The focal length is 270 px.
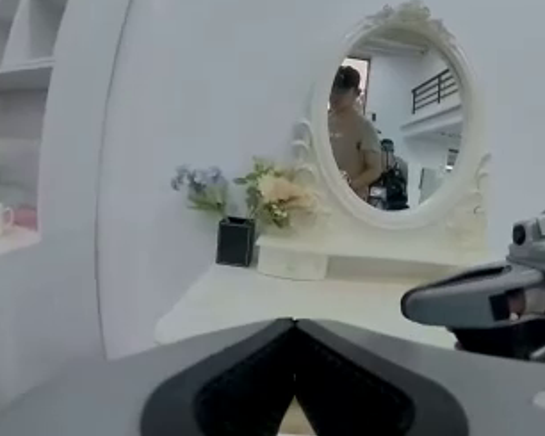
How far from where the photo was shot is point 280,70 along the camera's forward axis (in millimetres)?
786

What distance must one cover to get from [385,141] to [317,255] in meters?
0.453

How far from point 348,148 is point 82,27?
100.3 centimetres

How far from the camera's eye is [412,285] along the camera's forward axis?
2.269 feet

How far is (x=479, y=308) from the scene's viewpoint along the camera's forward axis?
155 millimetres

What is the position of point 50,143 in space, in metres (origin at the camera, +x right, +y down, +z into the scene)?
(-0.711, -0.219, 0.715)

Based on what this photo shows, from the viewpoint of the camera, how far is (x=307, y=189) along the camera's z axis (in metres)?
0.712

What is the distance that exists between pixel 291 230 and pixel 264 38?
639 millimetres

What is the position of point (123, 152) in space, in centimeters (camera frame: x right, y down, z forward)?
(-55.3, -23.3, 91.9)

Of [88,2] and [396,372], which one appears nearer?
[396,372]

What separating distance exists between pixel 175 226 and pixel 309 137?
1.770 ft

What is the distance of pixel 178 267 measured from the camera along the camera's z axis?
0.931 meters

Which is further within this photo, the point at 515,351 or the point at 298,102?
the point at 298,102

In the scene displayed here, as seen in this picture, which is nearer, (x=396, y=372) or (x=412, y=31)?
(x=396, y=372)

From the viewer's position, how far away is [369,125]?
2.665 ft

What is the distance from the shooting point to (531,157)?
0.704 meters

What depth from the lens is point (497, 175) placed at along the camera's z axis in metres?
0.727

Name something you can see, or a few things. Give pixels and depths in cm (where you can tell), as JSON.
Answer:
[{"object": "oval mirror", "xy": [389, 136]}, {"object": "flower vase", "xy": [257, 207], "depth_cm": 73.6}]
